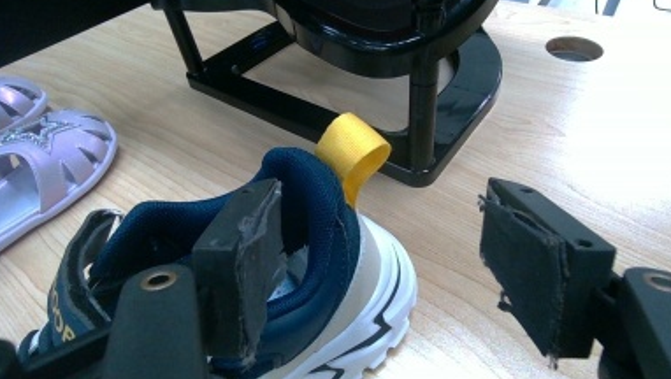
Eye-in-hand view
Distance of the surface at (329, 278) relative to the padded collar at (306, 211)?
2.5 cm.
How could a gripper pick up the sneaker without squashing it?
It could close gently on the heel loop or the back edge of the shoe and lift slowly.
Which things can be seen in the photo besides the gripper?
There is a navy sneaker with a yellow loop, a pale purple sandal or pair of sandals, and a glossy black stand on a light wood-grain surface with a round hole.
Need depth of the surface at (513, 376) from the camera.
17.4 cm.
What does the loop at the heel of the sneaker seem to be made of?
It seems to be made of woven fabric webbing.
